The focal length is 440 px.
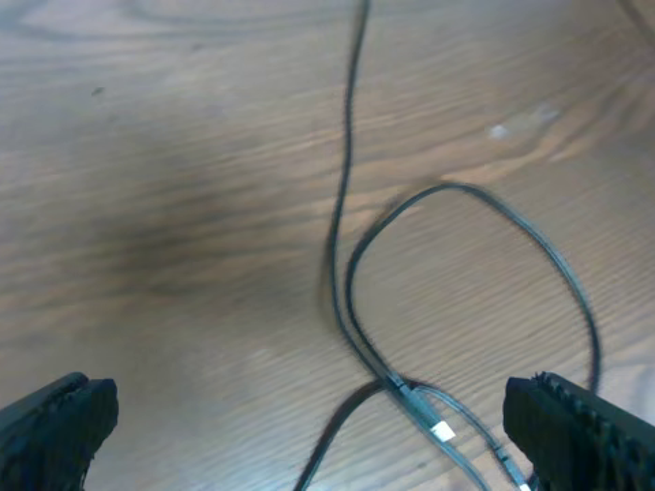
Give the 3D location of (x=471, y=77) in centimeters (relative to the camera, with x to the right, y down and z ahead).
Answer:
(13.5, -15.9, 42.1)

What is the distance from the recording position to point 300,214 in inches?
12.68

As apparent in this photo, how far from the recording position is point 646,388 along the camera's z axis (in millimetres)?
337

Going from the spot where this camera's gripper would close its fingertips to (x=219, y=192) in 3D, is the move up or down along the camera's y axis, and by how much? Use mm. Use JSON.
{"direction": "up", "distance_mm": 71}

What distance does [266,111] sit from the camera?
0.35m

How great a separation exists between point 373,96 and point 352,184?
94 millimetres

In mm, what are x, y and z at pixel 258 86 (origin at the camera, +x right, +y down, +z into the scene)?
(-56, -129, 358)

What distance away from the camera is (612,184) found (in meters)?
0.41

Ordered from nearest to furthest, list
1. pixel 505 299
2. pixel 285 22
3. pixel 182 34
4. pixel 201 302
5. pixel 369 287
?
pixel 201 302 → pixel 369 287 → pixel 505 299 → pixel 182 34 → pixel 285 22

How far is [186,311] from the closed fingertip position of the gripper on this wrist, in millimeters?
201

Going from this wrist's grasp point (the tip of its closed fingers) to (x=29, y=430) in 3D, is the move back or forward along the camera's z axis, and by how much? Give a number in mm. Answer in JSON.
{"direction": "back", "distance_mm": 25}

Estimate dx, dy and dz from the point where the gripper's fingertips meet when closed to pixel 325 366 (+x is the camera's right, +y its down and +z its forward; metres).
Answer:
(0.002, 0.044, 0.190)

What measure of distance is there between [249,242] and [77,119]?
0.15 m

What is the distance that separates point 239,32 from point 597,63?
1.230 ft

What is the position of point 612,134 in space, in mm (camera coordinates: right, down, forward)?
(276, -108, 436)

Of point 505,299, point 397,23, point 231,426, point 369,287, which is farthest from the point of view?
point 397,23

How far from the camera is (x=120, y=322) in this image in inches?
10.43

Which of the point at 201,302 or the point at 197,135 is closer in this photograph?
the point at 201,302

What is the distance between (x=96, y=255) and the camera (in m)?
0.28

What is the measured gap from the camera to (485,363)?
31.2cm

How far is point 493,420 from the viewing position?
0.980 feet

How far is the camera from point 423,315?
1.034 ft

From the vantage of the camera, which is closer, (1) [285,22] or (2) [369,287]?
(2) [369,287]

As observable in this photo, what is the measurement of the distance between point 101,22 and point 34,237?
189 millimetres

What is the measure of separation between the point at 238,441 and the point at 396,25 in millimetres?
385

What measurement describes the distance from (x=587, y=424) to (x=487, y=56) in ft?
1.44

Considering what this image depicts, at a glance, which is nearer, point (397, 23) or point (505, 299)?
point (505, 299)
